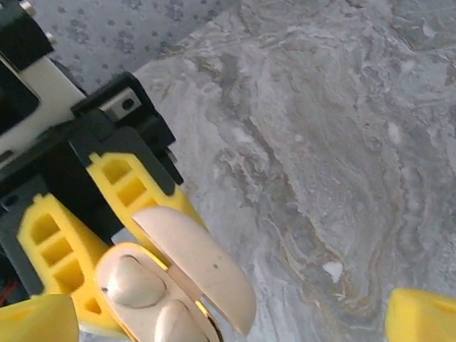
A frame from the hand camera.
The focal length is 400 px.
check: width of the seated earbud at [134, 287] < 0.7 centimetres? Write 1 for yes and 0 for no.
0
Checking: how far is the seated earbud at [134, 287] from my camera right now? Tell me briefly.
Roughly 13 centimetres from the viewpoint.
